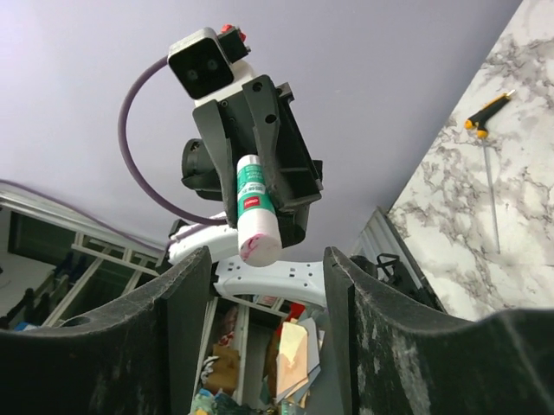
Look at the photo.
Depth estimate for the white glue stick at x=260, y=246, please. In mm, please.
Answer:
Around 151 mm
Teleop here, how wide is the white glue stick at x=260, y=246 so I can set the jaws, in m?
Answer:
Around 0.018 m
